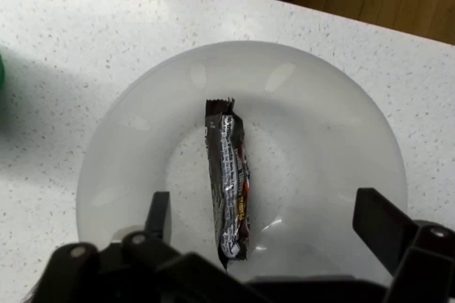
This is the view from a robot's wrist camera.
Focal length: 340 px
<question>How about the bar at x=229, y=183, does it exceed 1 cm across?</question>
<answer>Yes</answer>
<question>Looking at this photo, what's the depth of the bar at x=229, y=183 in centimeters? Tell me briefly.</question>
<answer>In camera coordinates, the bar at x=229, y=183 has a depth of 24.3 cm.</answer>
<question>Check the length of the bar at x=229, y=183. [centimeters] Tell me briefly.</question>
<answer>The physical length of the bar at x=229, y=183 comes to roughly 11.7 cm.</answer>
